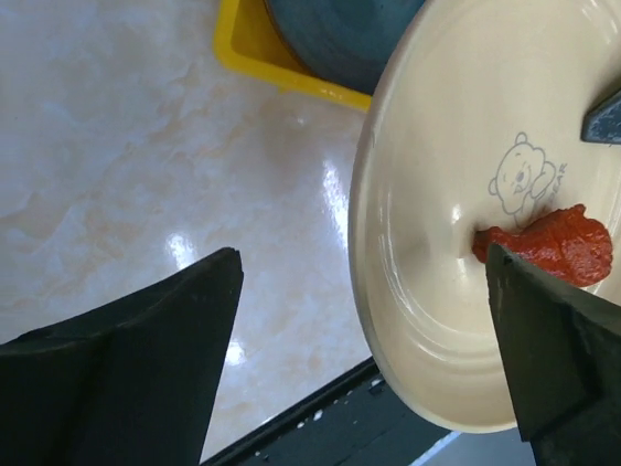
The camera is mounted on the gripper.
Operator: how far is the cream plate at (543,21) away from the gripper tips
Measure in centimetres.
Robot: 11.5 cm
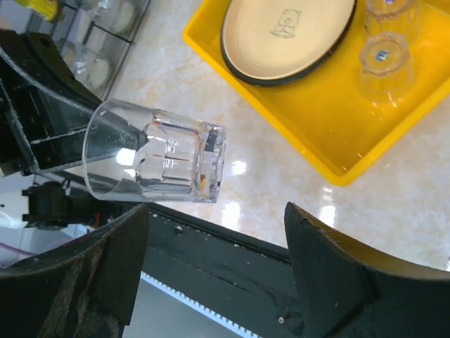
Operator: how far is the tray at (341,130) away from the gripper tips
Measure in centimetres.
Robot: 28.7 cm
